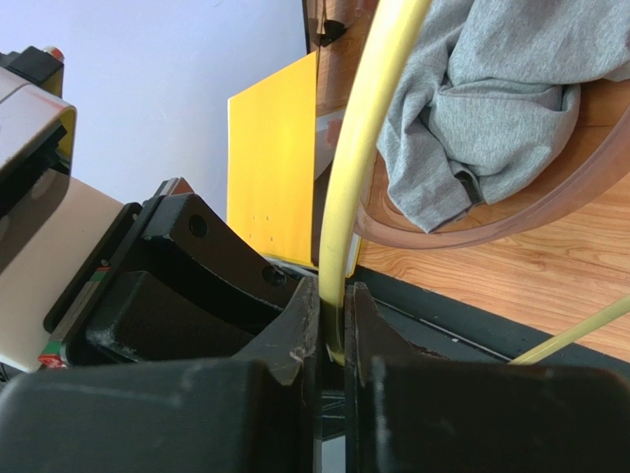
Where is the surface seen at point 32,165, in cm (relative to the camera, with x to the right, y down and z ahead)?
(-6.4, -1.6, 9.9)

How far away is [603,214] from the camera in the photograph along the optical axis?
1.122ft

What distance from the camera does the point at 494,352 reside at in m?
0.41

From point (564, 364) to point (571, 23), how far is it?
28.8 cm

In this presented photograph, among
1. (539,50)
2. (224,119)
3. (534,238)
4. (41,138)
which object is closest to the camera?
(41,138)

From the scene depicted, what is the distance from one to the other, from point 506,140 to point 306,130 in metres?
0.29

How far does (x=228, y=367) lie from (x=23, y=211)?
101 millimetres

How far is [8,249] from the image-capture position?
11.3 cm

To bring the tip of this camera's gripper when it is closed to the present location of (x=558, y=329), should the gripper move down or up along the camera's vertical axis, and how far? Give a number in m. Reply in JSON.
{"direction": "down", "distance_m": 0.065}

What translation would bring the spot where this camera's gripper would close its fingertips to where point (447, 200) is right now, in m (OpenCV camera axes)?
(0.117, -0.051, 0.242)

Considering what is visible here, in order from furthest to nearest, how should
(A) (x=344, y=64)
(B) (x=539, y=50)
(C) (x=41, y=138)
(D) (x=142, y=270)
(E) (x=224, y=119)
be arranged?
1. (E) (x=224, y=119)
2. (A) (x=344, y=64)
3. (B) (x=539, y=50)
4. (D) (x=142, y=270)
5. (C) (x=41, y=138)

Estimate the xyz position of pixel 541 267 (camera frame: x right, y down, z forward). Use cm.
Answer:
(21.0, 2.9, 37.9)

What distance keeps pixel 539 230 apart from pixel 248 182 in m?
0.49

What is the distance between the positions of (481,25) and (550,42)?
59mm

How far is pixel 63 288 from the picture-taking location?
12.7cm

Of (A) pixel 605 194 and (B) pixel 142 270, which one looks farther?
(A) pixel 605 194

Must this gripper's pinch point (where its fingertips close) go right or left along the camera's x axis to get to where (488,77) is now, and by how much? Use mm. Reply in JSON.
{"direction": "right", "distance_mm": 145}

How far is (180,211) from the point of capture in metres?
0.13

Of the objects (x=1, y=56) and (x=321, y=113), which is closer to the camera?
(x=1, y=56)

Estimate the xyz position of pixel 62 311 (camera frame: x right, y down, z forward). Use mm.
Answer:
(-72, 21, 123)

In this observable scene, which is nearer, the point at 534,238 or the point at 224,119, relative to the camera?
the point at 534,238

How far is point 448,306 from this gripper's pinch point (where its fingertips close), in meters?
0.35

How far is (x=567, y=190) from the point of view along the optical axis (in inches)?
10.58

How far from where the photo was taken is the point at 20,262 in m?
0.12

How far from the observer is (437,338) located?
0.47m

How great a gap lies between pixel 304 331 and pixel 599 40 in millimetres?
367

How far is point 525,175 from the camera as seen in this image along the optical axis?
36.3 centimetres
